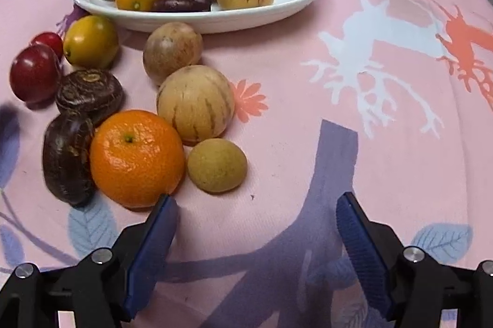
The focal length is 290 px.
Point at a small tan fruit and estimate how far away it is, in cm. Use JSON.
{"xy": [195, 98], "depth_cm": 13.5}
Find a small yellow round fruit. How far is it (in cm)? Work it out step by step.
Position in the image: (216, 164)
Endpoints: (187, 165), (247, 165)
Size in the image = 247 − 187 = 60 px
True size ≈ 2.8 cm
Depth = focal length × true size / size in the image = 290 × 2.8 / 60 = 13.5 cm
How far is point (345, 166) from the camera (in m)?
0.152
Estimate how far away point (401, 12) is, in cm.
27.3
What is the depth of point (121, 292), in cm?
6.2
